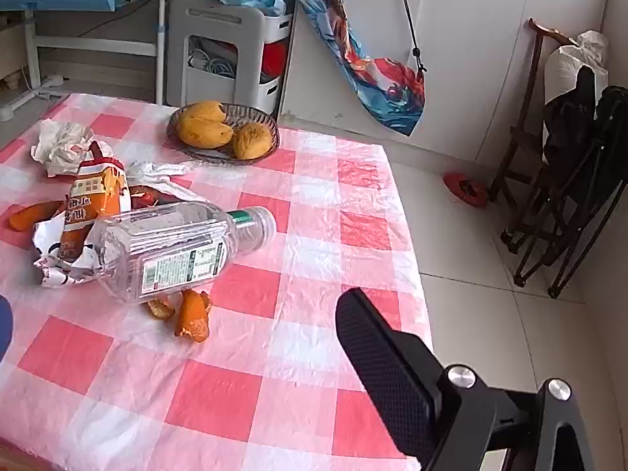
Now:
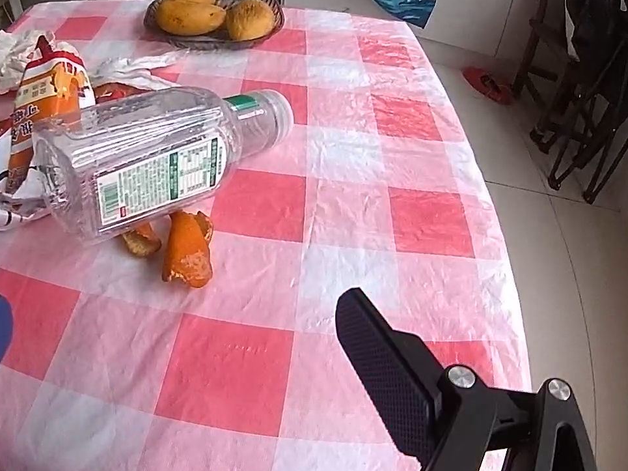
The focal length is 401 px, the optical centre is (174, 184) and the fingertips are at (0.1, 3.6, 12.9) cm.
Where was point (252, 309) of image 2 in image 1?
[235, 359]
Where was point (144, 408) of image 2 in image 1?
[157, 418]
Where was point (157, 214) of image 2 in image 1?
[175, 290]
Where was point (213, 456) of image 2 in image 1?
[203, 452]
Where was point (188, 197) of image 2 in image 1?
[197, 281]
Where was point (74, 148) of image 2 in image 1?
[132, 241]
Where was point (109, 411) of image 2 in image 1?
[133, 418]
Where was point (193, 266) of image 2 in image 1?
[197, 327]
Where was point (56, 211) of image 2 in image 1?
[103, 279]
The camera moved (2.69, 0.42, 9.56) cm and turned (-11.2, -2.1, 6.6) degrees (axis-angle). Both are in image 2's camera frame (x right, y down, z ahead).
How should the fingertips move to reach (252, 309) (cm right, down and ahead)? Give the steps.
In image 1: (235, 359)
Lens distortion: too large to triangulate
Depth by eye ≈ 19.2 cm
Right of the camera ≈ 3.9 cm
Down from the camera ≈ 6.2 cm
From the fingertips = (right, down, depth) - fingertips = (3.9, 6.2, 19.2) - (0.1, 3.6, 12.9) = (3.8, 2.6, 6.3) cm
Between the fingers? no
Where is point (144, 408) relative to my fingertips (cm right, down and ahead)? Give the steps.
In image 1: (157, 418)
Lens distortion: too large to triangulate
Depth by eye ≈ 16.1 cm
Right of the camera ≈ -1.4 cm
Down from the camera ≈ 10.1 cm
From the fingertips = (right, down, depth) - fingertips = (-1.4, 10.1, 16.1) - (0.1, 3.6, 12.9) = (-1.5, 6.5, 3.2) cm
Between the fingers? no
